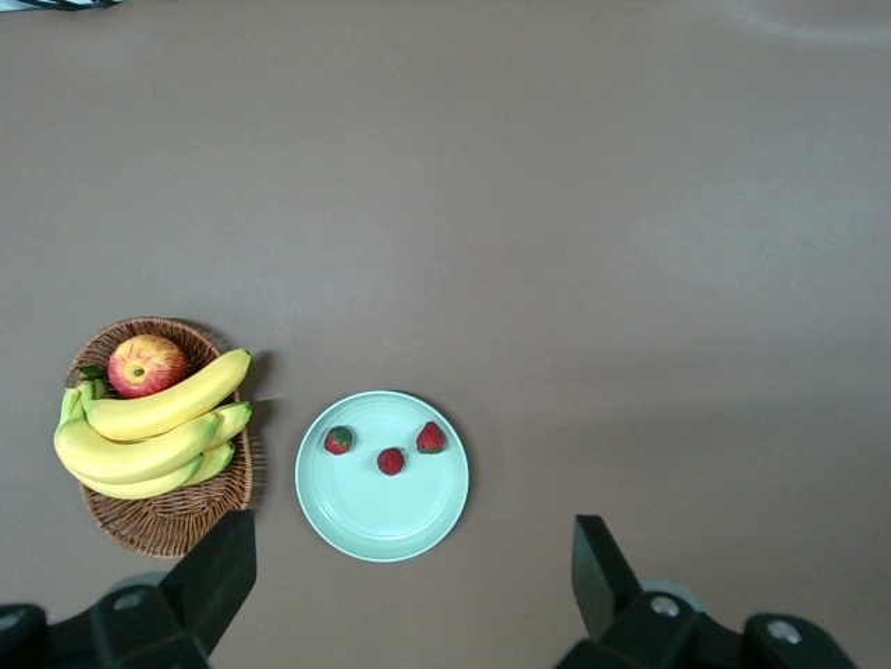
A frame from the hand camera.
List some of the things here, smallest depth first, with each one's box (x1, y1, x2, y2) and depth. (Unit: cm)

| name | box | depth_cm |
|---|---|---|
| yellow banana | [54, 401, 220, 484] | 54.5 |
| yellow banana | [82, 348, 251, 440] | 55.1 |
| yellow banana | [68, 454, 205, 499] | 56.3 |
| red apple | [107, 334, 188, 399] | 57.0 |
| yellow banana | [210, 401, 252, 447] | 58.2 |
| yellow banana | [181, 442, 235, 486] | 59.6 |
| red strawberry | [416, 421, 446, 454] | 61.0 |
| red strawberry | [377, 447, 405, 477] | 61.4 |
| red strawberry | [324, 426, 354, 456] | 61.4 |
| brown wicker basket | [67, 316, 253, 559] | 63.9 |
| turquoise plate | [295, 390, 469, 562] | 63.9 |

